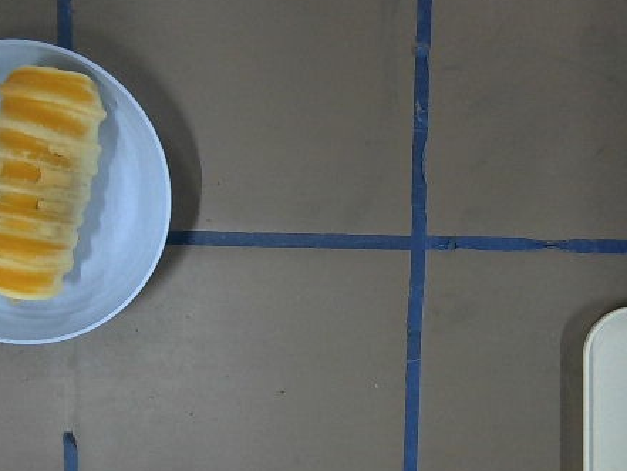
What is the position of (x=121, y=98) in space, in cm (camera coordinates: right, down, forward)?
(-12.5, -8.9, 44.5)

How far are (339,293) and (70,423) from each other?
0.709 ft

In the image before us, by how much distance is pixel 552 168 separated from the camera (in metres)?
0.45

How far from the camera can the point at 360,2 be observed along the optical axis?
0.45 m

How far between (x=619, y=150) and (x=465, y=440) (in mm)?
231

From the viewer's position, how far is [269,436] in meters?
0.47

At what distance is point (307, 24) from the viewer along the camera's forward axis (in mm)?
454

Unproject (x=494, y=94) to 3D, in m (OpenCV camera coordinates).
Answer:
(0.123, -0.096, 0.448)

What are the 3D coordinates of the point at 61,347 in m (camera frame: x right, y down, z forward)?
(-0.179, 0.080, 0.481)

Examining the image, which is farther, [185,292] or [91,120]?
[185,292]

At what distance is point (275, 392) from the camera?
47.3 cm

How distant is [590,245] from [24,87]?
1.265ft

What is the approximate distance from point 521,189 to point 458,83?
85mm

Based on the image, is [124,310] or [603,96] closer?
[603,96]

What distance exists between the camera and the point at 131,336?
18.79 inches

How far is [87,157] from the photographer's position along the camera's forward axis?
44.4cm

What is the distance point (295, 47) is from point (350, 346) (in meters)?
0.21

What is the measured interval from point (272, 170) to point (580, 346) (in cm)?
25.0

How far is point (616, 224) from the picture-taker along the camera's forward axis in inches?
17.65

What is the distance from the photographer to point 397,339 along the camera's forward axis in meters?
0.46
